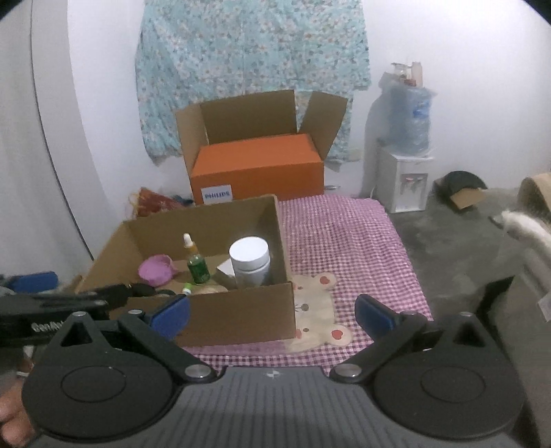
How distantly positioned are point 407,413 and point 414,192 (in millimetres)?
1588

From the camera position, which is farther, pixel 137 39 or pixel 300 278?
pixel 137 39

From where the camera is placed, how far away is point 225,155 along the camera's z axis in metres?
0.845

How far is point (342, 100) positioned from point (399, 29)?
41.21 inches

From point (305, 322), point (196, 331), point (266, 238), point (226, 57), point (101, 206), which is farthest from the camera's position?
point (226, 57)

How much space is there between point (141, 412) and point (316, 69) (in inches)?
60.28

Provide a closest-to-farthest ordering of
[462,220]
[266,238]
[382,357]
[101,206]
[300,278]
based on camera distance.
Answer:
[382,357] < [300,278] < [266,238] < [101,206] < [462,220]

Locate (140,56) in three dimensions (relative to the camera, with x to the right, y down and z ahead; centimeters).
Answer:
(-79.2, -105.4, 109.8)

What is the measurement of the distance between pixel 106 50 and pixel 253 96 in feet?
2.741

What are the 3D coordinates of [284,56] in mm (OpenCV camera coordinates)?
(56, -972, 1164)

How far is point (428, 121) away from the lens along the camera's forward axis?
1.131 metres

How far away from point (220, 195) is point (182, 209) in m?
0.371

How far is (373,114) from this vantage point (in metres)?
1.350

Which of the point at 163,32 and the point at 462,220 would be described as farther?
the point at 462,220

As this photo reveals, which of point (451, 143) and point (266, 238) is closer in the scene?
point (266, 238)

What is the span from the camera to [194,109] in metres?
0.874

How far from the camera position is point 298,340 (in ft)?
1.084

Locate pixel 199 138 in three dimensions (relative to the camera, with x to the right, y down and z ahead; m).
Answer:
(-0.296, -0.380, 0.945)

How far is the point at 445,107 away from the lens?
1283mm

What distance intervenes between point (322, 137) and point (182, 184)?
1093mm

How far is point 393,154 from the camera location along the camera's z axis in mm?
1317

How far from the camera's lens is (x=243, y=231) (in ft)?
1.572

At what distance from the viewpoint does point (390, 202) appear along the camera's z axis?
1.428m
